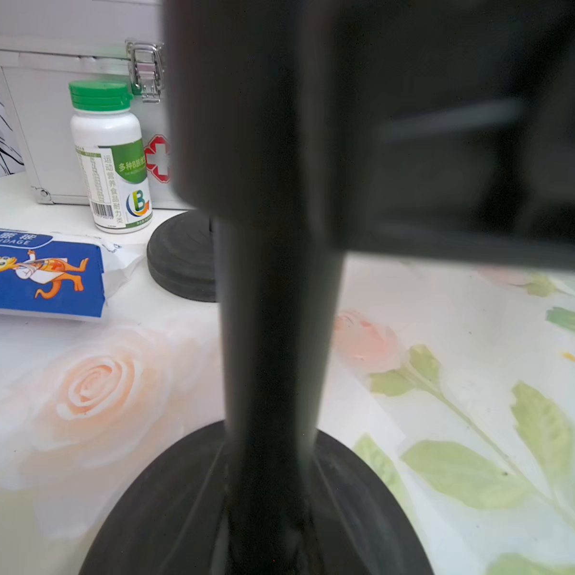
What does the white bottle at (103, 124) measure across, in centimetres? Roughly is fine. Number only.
5
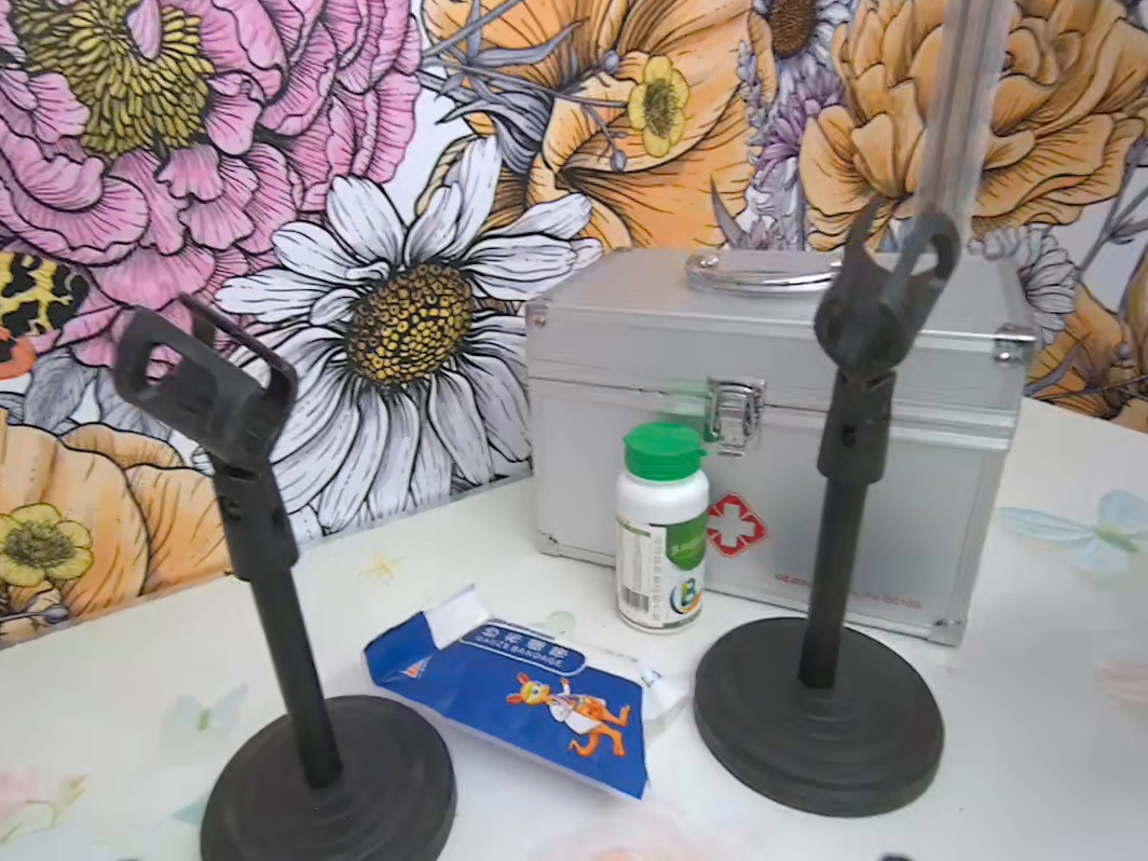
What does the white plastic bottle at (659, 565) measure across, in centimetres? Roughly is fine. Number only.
5
